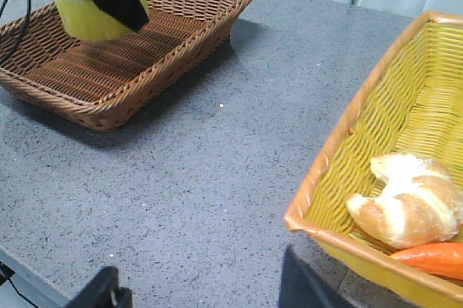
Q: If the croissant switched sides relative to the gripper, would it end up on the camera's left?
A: yes
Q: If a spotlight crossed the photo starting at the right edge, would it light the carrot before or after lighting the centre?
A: before
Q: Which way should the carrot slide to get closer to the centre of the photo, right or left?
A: left
